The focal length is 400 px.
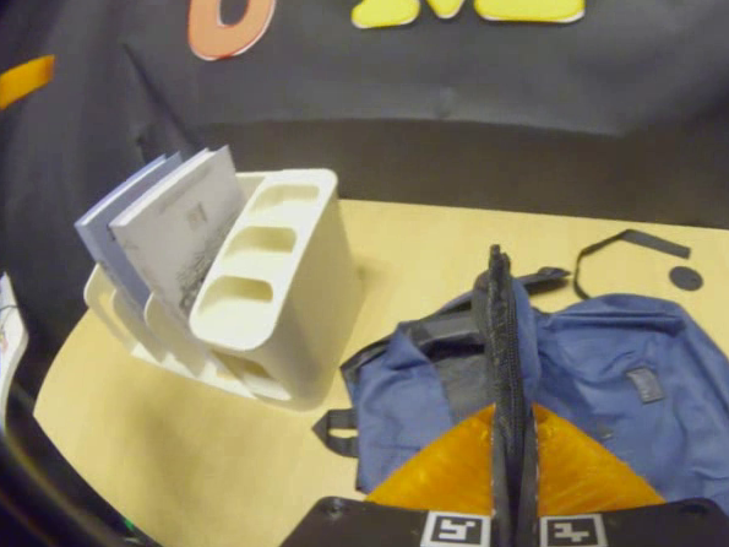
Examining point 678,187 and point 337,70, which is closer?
point 678,187

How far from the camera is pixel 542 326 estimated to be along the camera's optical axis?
1.328 ft

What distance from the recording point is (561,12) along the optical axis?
1.318 ft

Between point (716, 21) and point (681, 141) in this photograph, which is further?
point (681, 141)

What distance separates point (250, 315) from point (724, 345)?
0.55 m

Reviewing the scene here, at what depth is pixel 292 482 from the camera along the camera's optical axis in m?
0.38

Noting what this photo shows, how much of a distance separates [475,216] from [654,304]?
0.38 m

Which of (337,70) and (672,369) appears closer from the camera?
(672,369)

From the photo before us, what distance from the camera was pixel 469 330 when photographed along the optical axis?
1.345ft

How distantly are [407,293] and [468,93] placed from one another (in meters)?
0.35

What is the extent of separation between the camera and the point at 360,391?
40.1 centimetres

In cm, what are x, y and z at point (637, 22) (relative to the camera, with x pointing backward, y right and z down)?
(-35.1, 32.3, -39.4)

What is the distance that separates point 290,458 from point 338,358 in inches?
6.21

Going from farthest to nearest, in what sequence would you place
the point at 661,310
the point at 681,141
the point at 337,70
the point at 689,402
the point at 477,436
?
the point at 337,70 → the point at 681,141 → the point at 661,310 → the point at 689,402 → the point at 477,436

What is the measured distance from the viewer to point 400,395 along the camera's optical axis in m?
0.38

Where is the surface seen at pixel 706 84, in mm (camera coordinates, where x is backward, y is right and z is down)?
(-348, 437, -311)

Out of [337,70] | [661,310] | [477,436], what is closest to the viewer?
[477,436]

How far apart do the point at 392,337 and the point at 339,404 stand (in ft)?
0.38

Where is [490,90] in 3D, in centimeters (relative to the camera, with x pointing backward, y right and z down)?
(-53.1, 16.9, -31.5)

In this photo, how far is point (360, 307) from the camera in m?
0.57

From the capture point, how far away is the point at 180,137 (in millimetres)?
955

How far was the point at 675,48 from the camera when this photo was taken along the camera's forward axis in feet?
1.12

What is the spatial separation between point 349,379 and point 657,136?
0.56 meters
